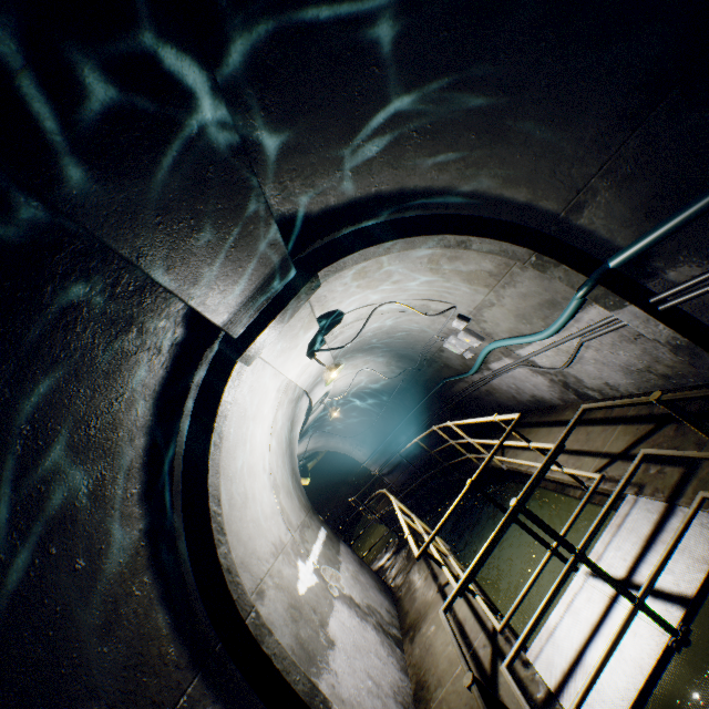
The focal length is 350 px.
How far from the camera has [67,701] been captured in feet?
5.05

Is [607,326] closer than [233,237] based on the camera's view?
No

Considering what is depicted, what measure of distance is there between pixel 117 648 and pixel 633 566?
12.2 feet

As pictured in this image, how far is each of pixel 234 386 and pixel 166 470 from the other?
87 cm

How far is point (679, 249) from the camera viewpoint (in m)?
2.69

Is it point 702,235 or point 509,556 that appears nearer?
point 702,235

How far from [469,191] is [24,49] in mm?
2846

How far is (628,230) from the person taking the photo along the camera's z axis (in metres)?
2.81

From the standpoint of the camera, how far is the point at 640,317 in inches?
125

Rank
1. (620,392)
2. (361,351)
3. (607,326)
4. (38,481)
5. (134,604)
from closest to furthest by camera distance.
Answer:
(38,481) → (134,604) → (607,326) → (620,392) → (361,351)

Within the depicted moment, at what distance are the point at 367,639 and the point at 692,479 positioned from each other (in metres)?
4.06

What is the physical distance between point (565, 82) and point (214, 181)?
2.07 m

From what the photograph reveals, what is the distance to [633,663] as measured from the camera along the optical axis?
2426 millimetres

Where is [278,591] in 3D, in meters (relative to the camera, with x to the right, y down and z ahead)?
(-0.83, 2.59, 3.88)

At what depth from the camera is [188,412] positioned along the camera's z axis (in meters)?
2.96

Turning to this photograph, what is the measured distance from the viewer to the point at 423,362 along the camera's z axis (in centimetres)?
880

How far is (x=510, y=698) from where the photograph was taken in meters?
3.04

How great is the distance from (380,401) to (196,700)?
936 centimetres

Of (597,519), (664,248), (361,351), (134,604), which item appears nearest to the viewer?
(134,604)

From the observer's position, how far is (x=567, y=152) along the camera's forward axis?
2480mm

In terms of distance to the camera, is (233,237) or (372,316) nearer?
(233,237)

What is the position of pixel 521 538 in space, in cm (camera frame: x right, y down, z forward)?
(300, 332, 639)

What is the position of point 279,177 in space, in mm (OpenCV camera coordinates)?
(-486, -1148, 2303)
